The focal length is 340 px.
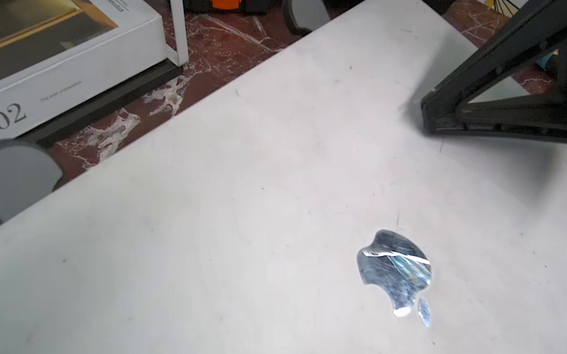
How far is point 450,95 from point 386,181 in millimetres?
46

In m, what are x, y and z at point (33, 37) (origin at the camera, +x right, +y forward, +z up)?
(-0.212, 0.296, 0.108)

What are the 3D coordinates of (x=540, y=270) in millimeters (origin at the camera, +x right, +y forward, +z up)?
(116, 159, -41)

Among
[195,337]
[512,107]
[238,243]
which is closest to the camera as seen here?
[195,337]

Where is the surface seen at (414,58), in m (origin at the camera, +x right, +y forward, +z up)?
(0.074, 0.212, 0.062)

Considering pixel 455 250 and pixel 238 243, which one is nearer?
pixel 238 243

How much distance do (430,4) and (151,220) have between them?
473 mm

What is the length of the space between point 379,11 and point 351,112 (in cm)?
8.1

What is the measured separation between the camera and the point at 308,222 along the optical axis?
0.143 metres

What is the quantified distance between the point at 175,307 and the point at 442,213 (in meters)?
0.123

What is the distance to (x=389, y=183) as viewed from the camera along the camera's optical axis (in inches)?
6.43

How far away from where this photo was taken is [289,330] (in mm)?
118

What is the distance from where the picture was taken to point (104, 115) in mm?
324

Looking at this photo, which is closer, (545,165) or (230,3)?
(545,165)

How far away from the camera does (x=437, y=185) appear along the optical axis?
0.556 feet

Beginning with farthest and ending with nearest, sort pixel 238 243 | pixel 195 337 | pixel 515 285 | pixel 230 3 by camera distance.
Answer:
pixel 230 3, pixel 515 285, pixel 238 243, pixel 195 337

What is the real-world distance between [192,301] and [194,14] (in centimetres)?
40.0

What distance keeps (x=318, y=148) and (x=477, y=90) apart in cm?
7.3

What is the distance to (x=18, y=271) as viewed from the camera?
0.105 metres

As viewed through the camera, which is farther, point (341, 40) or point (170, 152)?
point (341, 40)

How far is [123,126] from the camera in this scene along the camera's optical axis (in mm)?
322

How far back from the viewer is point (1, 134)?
0.889 ft

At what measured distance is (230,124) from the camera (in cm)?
15.7
